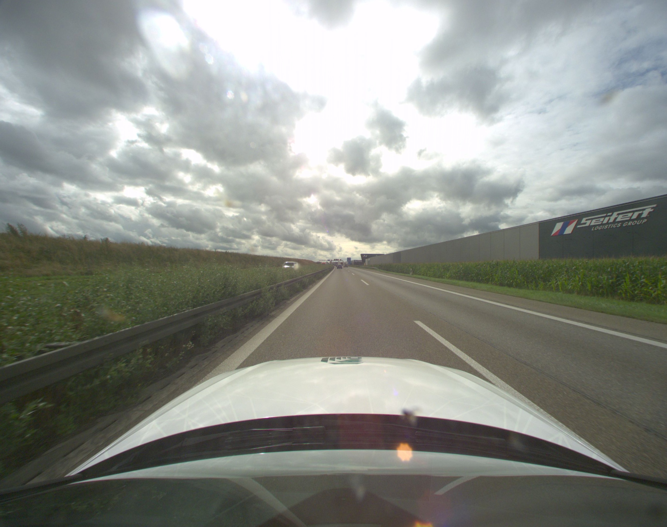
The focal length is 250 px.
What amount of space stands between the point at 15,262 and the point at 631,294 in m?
38.2

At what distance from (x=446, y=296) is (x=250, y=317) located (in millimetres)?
8902

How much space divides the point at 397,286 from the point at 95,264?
2970 cm

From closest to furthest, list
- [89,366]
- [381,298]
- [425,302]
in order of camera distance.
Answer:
[89,366]
[425,302]
[381,298]

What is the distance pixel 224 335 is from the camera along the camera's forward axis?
5.44 m

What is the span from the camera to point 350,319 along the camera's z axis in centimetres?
688

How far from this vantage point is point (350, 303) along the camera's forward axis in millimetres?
9700

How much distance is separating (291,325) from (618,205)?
76852 mm

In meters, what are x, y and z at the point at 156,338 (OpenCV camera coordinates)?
(-2.50, 1.03, 3.42)

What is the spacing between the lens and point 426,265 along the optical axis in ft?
128

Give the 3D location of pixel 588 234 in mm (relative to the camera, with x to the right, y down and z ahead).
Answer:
(58711, -6389, 58451)

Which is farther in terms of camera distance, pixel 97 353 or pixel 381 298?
pixel 381 298

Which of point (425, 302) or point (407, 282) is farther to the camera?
point (407, 282)

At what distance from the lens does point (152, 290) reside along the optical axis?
4.93 metres

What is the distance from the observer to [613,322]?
637 centimetres

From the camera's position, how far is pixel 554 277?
1541 cm

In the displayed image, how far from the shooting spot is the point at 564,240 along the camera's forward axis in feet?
212

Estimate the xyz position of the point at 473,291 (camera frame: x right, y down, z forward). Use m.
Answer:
(7.54, 1.60, 13.90)

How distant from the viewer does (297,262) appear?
40.9 m

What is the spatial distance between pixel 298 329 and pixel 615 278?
1565cm

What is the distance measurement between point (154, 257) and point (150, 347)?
39.1 m

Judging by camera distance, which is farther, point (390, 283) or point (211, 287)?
point (390, 283)

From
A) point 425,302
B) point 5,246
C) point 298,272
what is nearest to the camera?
point 425,302
